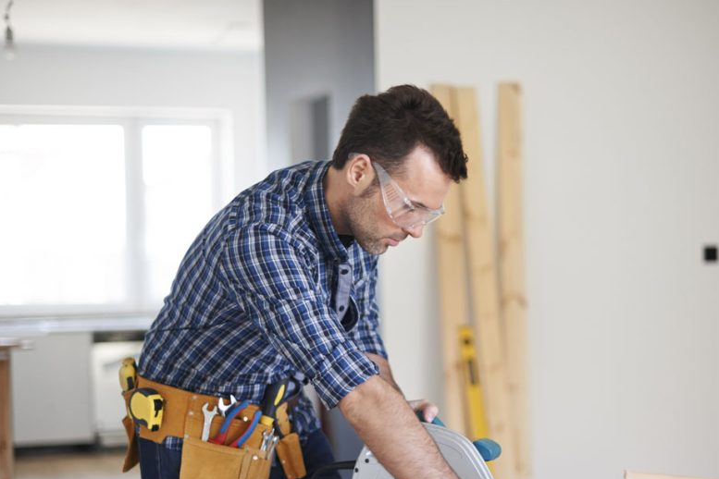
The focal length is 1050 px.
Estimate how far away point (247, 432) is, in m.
2.086
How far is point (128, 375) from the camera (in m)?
2.248
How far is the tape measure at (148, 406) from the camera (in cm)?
210.0
